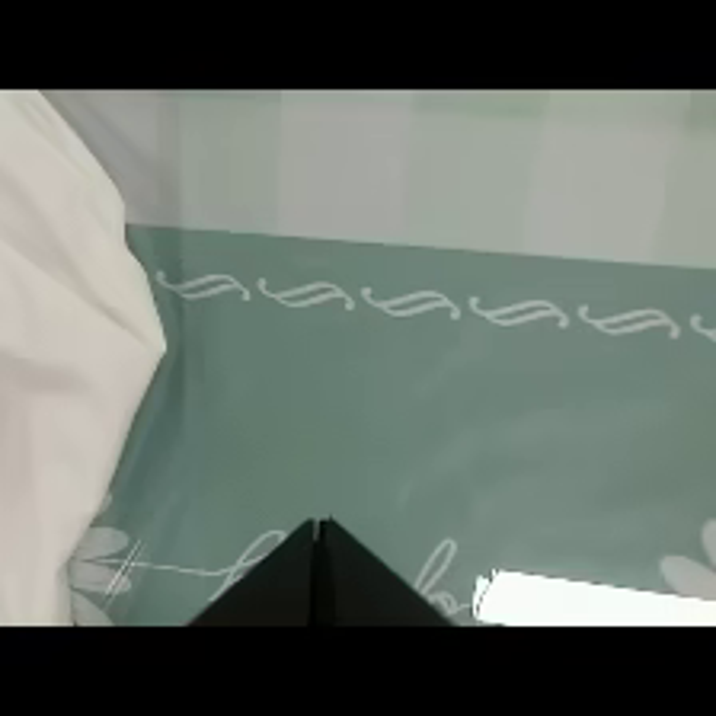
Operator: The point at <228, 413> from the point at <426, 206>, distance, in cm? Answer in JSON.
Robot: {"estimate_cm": 10.3}
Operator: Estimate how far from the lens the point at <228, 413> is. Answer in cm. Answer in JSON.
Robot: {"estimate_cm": 27.4}
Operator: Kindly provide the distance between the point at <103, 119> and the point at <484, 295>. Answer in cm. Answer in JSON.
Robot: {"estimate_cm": 14.0}
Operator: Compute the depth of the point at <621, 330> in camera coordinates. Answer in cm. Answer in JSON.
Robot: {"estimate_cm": 24.6}
